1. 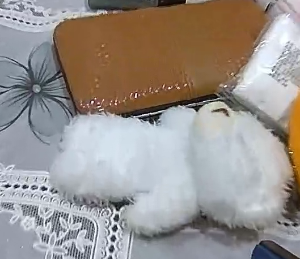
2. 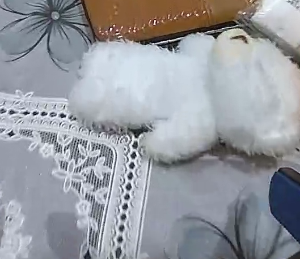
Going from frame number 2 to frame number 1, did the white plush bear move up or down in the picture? down
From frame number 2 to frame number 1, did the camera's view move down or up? up
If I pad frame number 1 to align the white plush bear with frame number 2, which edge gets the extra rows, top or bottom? bottom
